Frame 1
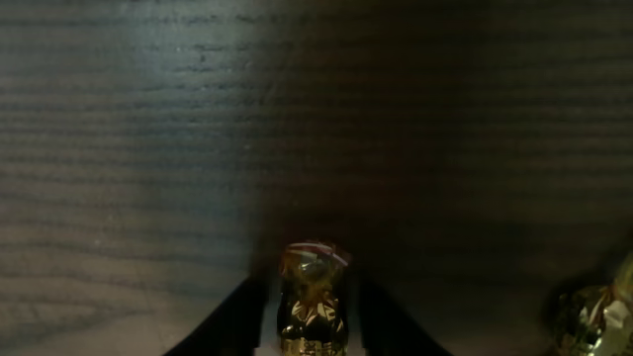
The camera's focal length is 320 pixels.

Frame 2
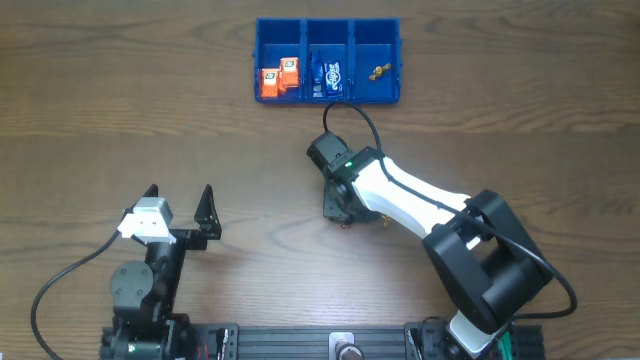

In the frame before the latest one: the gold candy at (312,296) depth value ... 8 cm
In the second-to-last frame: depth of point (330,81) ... 7 cm
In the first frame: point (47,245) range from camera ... 9 cm
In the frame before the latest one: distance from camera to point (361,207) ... 8 cm
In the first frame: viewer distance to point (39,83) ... 7 cm
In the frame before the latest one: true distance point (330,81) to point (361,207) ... 3 cm
